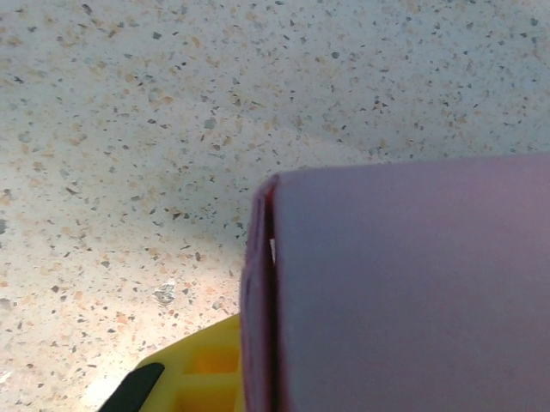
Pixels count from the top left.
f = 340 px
- Estimate depth: point (149, 375).
- 5.8 centimeters
- how far away is point (149, 375) from point (470, 40)
- 19.0 centimeters
- How far apart are point (51, 148) and point (94, 281) in real space, point to point?
- 5.2 centimeters
- Does point (94, 281) fall at a range of less than 9 centimeters from the camera? (Y/N)
- N
- What distance is point (257, 59) from the camera at?
- 13.8 centimeters
- how far away is point (51, 148) from the camera in this shot
- 12.3 centimeters
- Tell me the distance between the camera and point (220, 206).
- 13.8 centimeters
